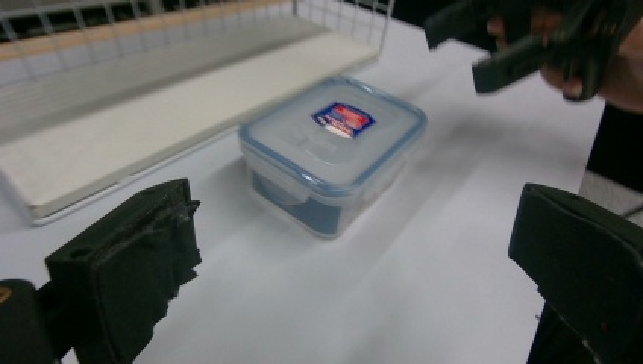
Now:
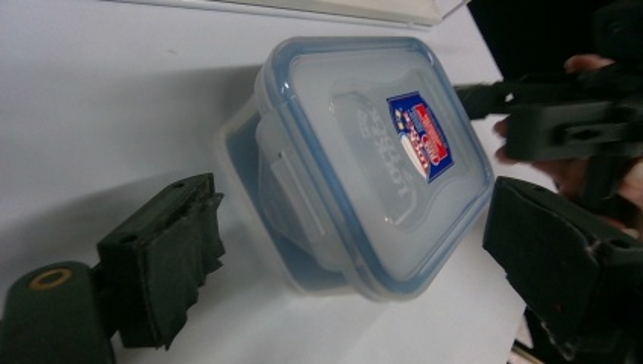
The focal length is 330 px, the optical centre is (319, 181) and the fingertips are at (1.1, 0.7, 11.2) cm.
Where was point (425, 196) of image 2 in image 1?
[353, 145]
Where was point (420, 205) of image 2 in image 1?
[351, 150]
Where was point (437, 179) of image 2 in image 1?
[362, 134]
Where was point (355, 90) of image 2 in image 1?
[289, 122]
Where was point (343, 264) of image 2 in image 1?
[307, 192]
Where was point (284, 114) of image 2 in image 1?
[253, 149]
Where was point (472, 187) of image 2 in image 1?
[403, 126]
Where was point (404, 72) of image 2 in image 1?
[323, 98]
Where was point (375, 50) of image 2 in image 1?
[298, 96]
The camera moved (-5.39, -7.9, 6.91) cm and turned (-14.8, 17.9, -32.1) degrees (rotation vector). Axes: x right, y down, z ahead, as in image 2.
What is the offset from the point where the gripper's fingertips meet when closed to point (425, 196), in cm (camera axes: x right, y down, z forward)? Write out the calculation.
In image 1: (353, 145)
Lens distortion: small
With the camera's turn undone = (353, 145) rotated by (14.8, -17.9, 32.1) degrees = (293, 54)
Parallax in y = 54 − 196 = -142 px
Pixels from centre = 54 − 181 = -127 px
Depth = (focal length × move down − pixels from centre × move ahead) ÷ parallax = (330 × (-7.9) − (-127) × 6.91) ÷ (-142) = (-2607 − (-877.57)) ÷ (-142) = -1729.43 ÷ (-142) = 12.2 cm
Right of the camera = (x − centre x) × depth ÷ focal length = (425 − 319) × 12.2 ÷ 330 = 3.9 cm
Down from the camera = (y − centre y) × depth ÷ focal length = (196 − 181) × 12.2 ÷ 330 = 0.6 cm
Offset = (right, down, depth) − fingertips = (3.9, 0.6, 12.2) − (1.1, 0.7, 11.2) = (2.8, -0.1, 1.0) cm
Between the fingers? maybe
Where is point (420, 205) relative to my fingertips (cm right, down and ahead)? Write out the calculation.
In image 1: (351, 150)
Lens distortion: small
With the camera's turn undone = (351, 150) rotated by (14.8, -17.9, 32.1) degrees = (288, 57)
Parallax in y = 57 − 205 = -148 px
Pixels from centre = 57 − 181 = -124 px
Depth = (focal length × move down − pixels from centre × move ahead) ÷ parallax = (330 × (-7.9) − (-124) × 6.91) ÷ (-148) = (-2607 − (-856.84)) ÷ (-148) = -1750.16 ÷ (-148) = 11.8 cm
Right of the camera = (x − centre x) × depth ÷ focal length = (420 − 319) × 11.8 ÷ 330 = 3.6 cm
Down from the camera = (y − centre y) × depth ÷ focal length = (205 − 181) × 11.8 ÷ 330 = 0.9 cm
Offset = (right, down, depth) − fingertips = (3.6, 0.9, 11.8) − (1.1, 0.7, 11.2) = (2.5, 0.2, 0.6) cm
Between the fingers? maybe
